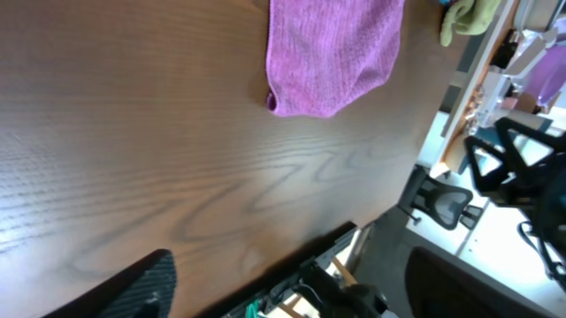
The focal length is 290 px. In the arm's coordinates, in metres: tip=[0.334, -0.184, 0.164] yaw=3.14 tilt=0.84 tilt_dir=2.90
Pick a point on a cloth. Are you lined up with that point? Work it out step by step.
Cloth: at (332, 45)
Spot straight below the gripper: (95, 103)
Offset right in the picture ≈ 0.258 m
Offset up in the picture ≈ -0.009 m (as if seen from straight overhead; perspective puts the point's pixel above the landing spot)
Picture right, in the arm's axes = (cos(yaw), sin(yaw)) = (cos(3.14), sin(3.14)) = (-1.000, 0.002)
Picture up, in the arm's axes = (-sin(yaw), cos(yaw)) = (-0.002, -1.000)
Move = offset right × picture right + offset up × picture up = 0.258 × (-1.000, 0.002) + (-0.009) × (-0.002, -1.000) = (-0.258, 0.010) m
New position = tip + move = (0.334, -0.184) + (-0.258, 0.010) = (0.076, -0.174) m
Length of the move = √((-0.258)² + 0.010²) = 0.258 m
Lined up (within 0.02 m)? 0.258 ≥ 0.02, so no
